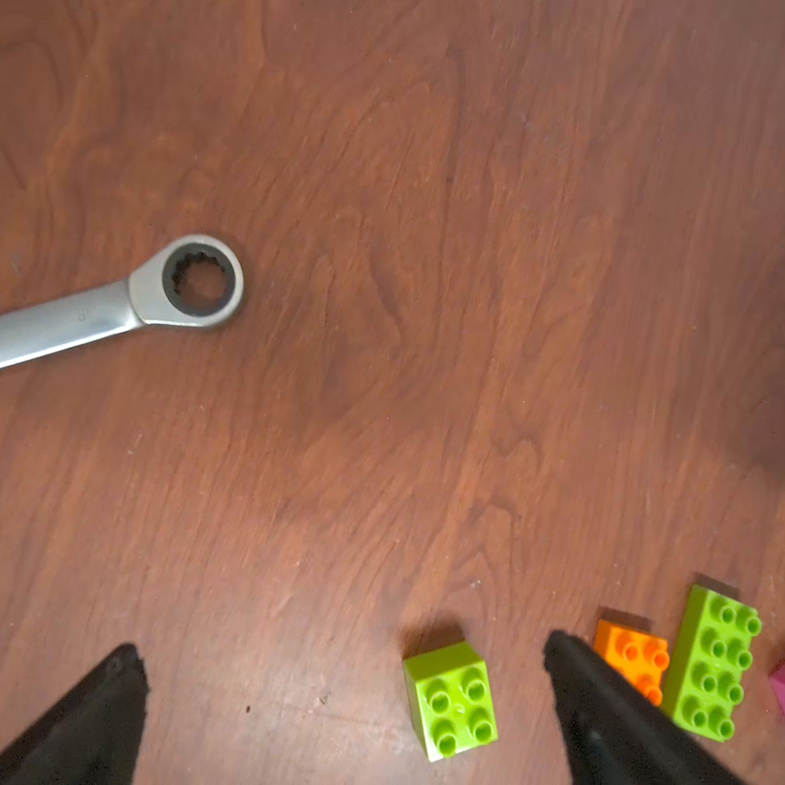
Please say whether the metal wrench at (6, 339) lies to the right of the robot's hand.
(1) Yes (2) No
2

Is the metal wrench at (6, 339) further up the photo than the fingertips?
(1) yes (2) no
1

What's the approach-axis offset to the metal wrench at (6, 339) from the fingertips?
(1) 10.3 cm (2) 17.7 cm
1

